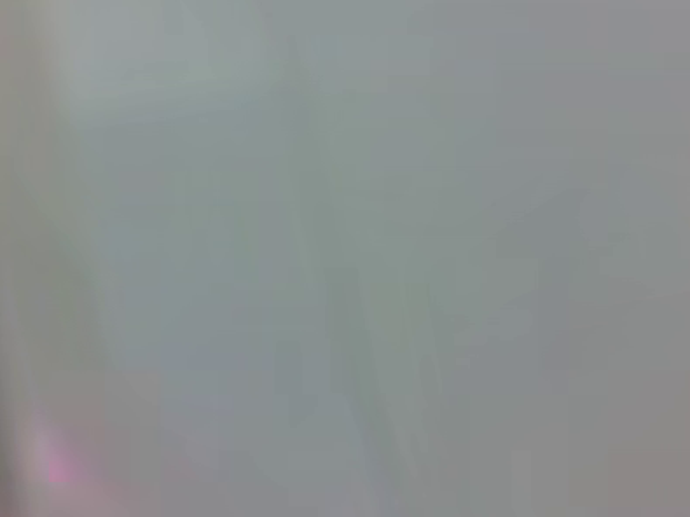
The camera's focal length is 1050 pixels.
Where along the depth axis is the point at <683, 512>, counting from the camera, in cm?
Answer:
46.4 cm
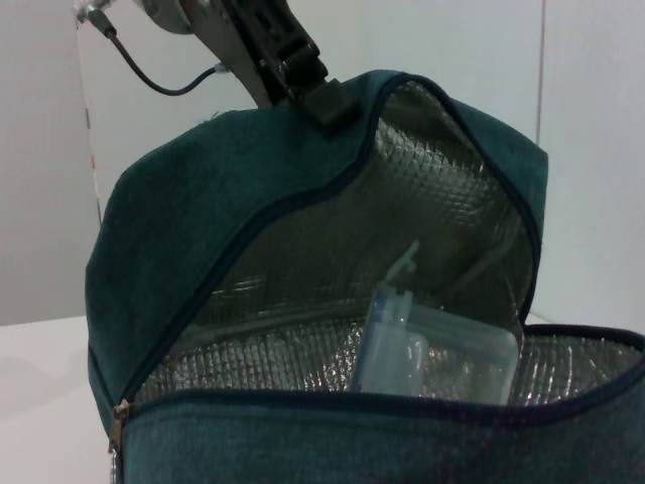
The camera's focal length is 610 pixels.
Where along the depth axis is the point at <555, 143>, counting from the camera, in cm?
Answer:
53.5 cm
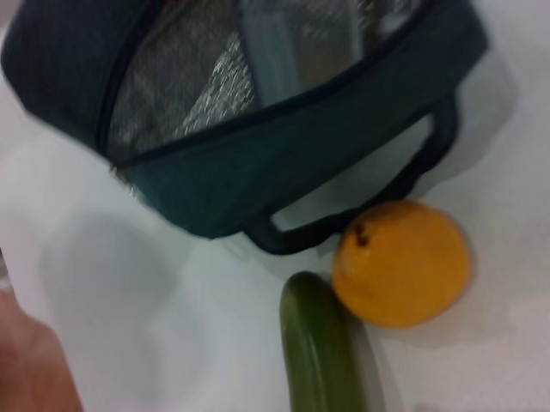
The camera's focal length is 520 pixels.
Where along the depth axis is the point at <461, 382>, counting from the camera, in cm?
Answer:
29.6 cm
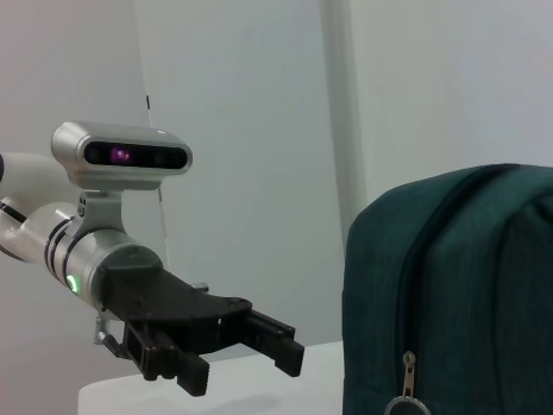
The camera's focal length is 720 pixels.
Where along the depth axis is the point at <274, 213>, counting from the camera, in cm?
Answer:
145.7 cm
